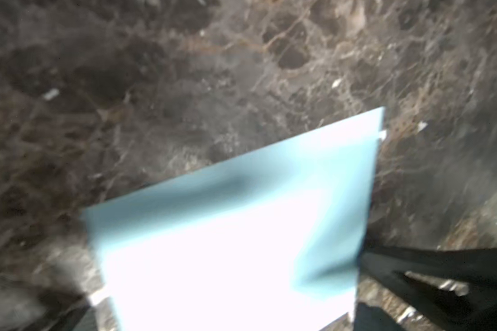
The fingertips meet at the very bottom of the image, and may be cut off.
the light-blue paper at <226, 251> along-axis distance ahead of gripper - 24 millimeters
